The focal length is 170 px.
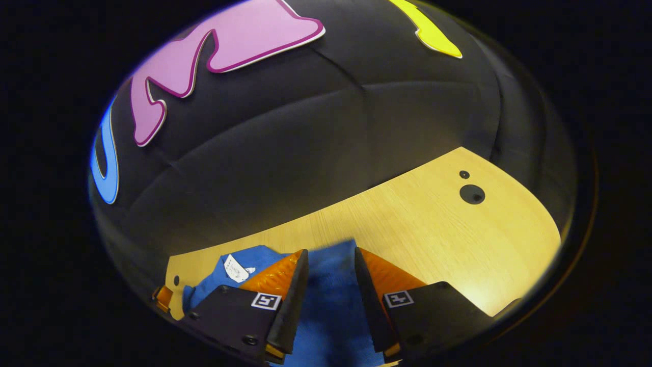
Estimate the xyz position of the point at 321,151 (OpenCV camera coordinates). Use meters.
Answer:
(-0.010, -0.062, 0.241)

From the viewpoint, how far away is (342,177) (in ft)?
0.95

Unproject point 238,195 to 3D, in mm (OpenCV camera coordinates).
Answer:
(-157, 17, 255)

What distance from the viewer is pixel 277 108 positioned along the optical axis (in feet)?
0.59

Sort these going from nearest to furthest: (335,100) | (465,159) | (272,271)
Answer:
(272,271) < (335,100) < (465,159)

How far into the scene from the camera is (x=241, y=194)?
0.838ft

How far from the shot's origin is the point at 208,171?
207mm

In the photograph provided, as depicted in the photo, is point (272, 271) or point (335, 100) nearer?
point (272, 271)

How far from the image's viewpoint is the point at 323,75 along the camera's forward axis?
6.29 inches

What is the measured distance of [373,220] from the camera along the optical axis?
0.26 metres

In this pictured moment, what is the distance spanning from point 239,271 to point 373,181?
34.0cm

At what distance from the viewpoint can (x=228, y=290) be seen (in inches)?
2.52

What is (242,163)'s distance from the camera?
0.714 ft

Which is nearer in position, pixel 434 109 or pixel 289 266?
pixel 289 266

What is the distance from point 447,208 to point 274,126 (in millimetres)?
306

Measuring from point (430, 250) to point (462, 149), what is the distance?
33.9cm

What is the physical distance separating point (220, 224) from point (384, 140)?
1.232ft

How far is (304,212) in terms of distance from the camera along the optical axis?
32.4 centimetres

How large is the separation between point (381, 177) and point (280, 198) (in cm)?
20.1

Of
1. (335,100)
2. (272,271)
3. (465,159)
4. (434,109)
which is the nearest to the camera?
(272,271)

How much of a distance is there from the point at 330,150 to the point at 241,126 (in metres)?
0.14

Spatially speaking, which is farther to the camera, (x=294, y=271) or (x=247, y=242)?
(x=247, y=242)

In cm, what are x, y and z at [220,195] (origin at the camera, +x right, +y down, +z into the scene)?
(-19.0, 1.7, 24.3)
